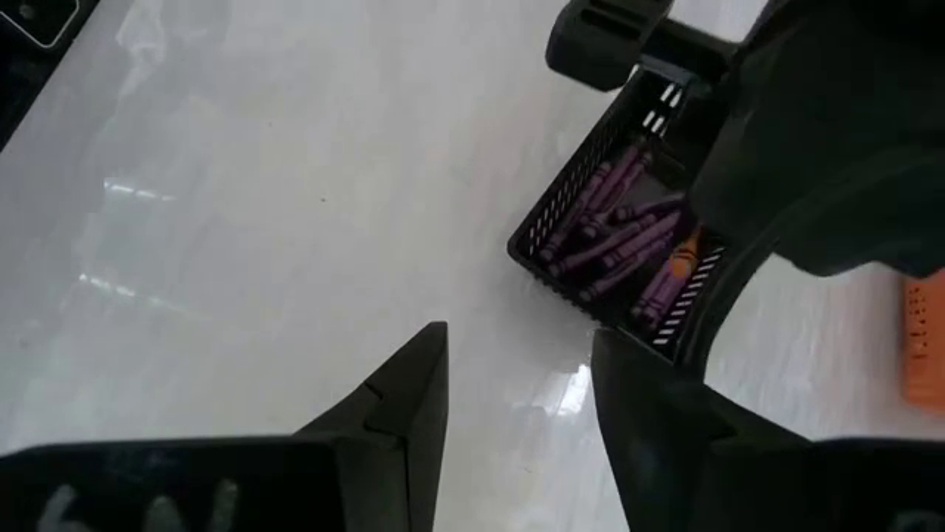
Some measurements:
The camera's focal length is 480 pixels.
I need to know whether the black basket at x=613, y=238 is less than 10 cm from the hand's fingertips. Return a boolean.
False
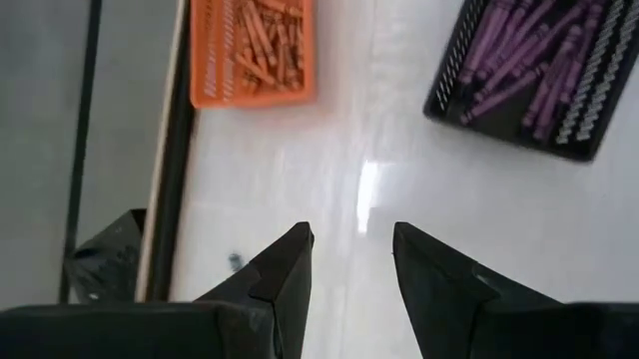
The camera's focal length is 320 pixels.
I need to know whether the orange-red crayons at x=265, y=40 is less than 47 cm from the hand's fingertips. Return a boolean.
True
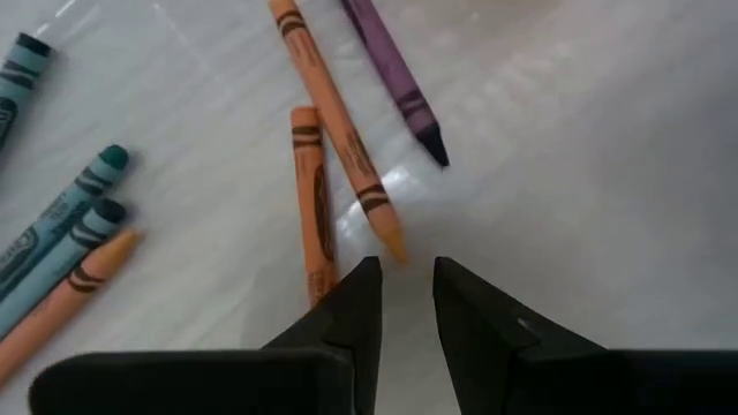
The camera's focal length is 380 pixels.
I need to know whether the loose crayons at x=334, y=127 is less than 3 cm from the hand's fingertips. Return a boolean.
False
